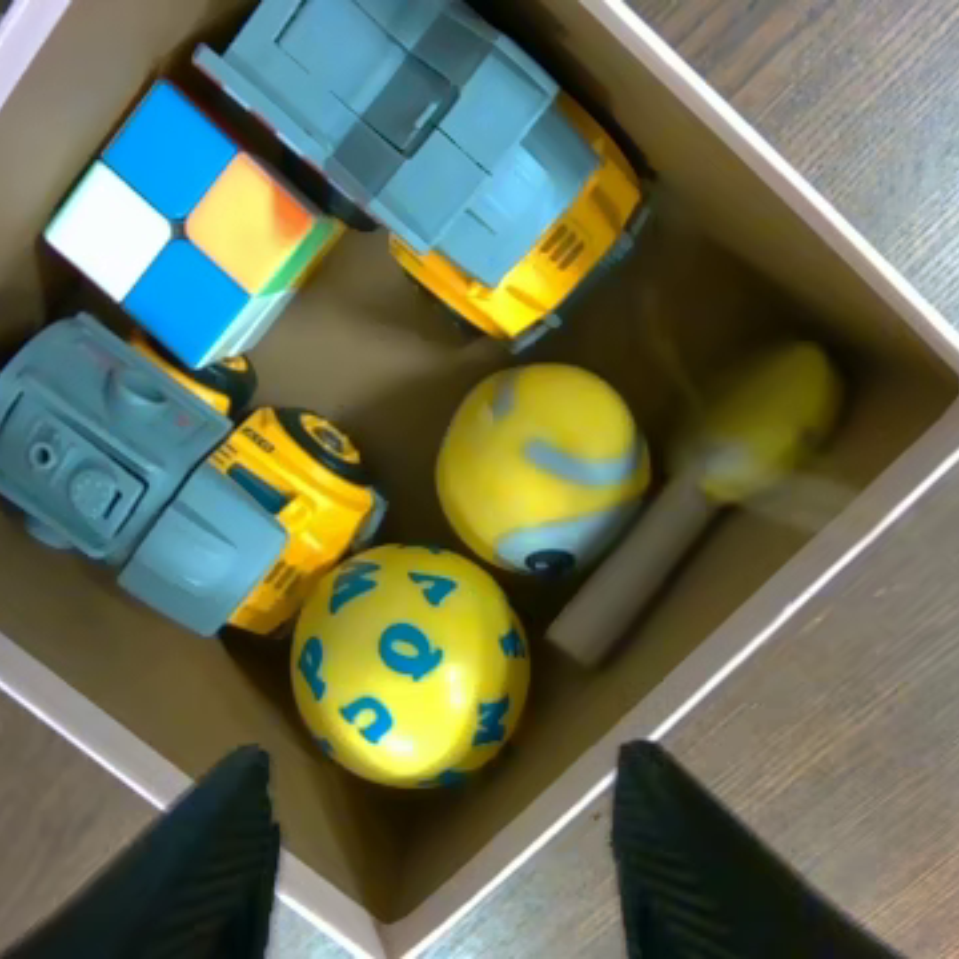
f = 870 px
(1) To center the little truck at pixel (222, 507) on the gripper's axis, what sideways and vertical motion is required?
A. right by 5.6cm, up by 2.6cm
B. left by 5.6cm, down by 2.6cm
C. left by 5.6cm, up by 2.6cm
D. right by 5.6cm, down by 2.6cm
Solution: B.
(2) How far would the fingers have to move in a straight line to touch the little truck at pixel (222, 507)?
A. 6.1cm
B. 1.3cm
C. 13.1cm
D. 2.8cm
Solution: C.
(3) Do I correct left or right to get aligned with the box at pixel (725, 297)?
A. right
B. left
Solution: A.
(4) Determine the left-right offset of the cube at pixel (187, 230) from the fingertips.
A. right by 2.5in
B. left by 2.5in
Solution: B.
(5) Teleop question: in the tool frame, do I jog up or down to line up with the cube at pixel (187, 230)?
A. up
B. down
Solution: A.
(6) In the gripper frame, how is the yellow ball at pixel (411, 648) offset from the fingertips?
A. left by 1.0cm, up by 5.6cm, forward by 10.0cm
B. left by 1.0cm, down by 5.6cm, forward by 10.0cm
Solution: B.
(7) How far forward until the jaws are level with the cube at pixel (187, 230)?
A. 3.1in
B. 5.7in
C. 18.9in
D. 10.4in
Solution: B.
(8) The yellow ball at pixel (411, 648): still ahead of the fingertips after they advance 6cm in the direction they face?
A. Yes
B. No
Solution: A.
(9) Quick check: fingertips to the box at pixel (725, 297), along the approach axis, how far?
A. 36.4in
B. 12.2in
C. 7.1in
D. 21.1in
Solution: C.
